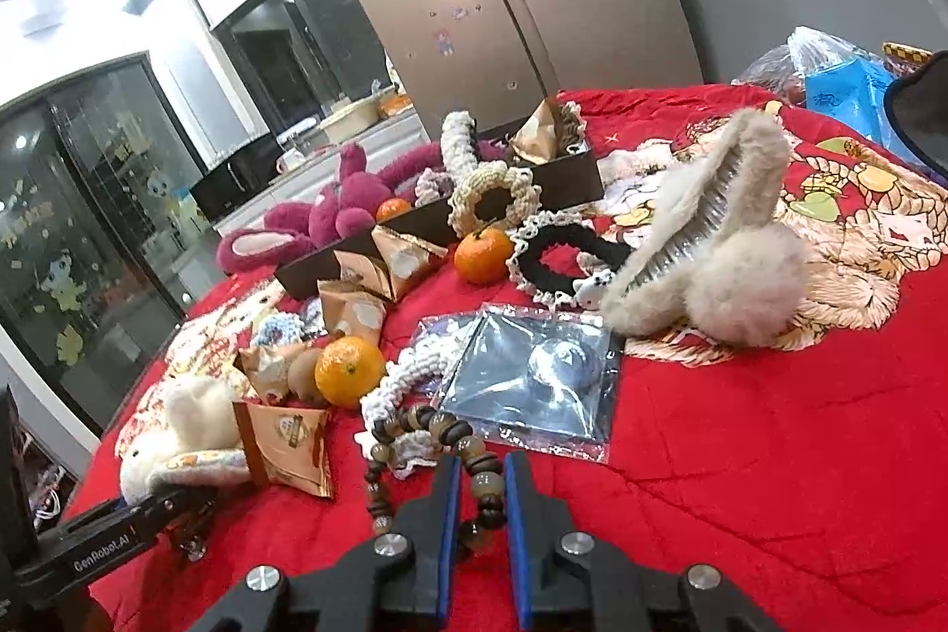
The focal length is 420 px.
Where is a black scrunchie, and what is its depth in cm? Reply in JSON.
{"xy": [581, 237], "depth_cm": 22.6}
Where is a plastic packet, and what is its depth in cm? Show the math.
Pixel: (533, 380)
Edge pixels: (456, 368), (615, 390)
Apparent size = √((615 − 456)² + (390 − 368)²) = 161 px
Physical size ≈ 7.1 cm
Distance = focal length × physical size ÷ apparent size = 420 × 7.1 ÷ 161 = 18.5 cm
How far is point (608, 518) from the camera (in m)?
0.127
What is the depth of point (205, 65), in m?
1.504
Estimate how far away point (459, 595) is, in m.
0.125
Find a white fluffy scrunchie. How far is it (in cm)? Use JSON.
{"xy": [495, 173], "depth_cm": 27.6}
